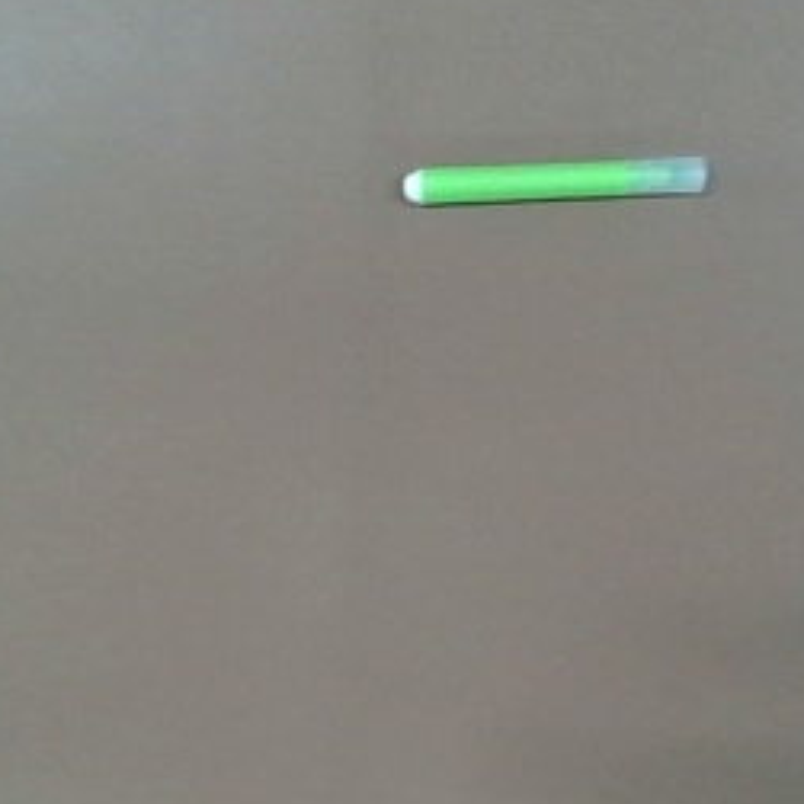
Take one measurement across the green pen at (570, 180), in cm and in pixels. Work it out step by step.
Physical size ≈ 13.5 cm
Endpoints: (404, 188), (705, 174)
Apparent size = √((705 − 404)² + (188 − 174)²) = 301 px
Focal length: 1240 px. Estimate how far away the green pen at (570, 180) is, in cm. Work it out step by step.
Depth = focal length × physical size / apparent size = 1240 × 13.5 / 301 = 55.6 cm
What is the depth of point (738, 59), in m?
0.545
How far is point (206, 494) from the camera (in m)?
0.603
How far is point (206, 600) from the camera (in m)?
0.615
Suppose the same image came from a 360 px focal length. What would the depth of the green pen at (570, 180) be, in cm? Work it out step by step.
Depth = focal length × physical size / apparent size = 360 × 13.5 / 301 = 16.1 cm
